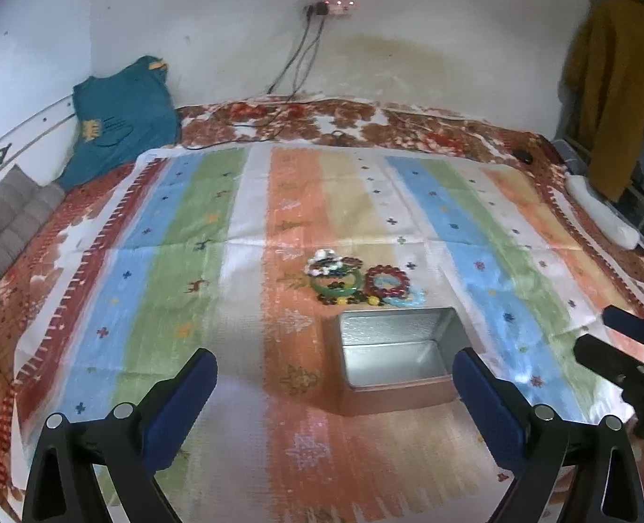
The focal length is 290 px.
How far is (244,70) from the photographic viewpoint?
0.87 metres

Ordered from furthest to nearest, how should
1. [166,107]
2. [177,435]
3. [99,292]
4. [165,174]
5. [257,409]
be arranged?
1. [166,107]
2. [165,174]
3. [99,292]
4. [257,409]
5. [177,435]

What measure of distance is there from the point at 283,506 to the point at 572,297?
0.61m

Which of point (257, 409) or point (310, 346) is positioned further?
point (310, 346)

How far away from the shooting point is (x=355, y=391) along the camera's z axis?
0.23 metres

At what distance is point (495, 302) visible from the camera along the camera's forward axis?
0.41m

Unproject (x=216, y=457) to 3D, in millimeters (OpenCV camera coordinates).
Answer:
(-105, 189, 220)

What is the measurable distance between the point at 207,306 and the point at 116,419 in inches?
12.53

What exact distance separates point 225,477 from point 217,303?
0.733 ft

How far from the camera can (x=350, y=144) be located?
0.82 m

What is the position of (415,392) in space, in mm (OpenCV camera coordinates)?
(89, 127, 248)

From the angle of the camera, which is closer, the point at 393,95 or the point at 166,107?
the point at 166,107

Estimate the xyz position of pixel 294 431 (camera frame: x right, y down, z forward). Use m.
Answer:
(-0.029, 0.170, 0.252)

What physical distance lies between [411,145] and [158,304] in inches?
33.46

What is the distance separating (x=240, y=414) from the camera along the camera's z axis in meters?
0.26

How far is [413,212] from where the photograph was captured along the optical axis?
22.25 inches

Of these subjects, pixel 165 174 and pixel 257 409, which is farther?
pixel 165 174

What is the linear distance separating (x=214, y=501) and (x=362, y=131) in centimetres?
96.8

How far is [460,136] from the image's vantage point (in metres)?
0.91

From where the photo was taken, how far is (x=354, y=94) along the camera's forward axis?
0.96 m

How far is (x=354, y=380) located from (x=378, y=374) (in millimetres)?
30

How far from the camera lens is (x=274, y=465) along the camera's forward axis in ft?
0.73

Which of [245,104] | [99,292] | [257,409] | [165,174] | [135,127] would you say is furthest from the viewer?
[245,104]
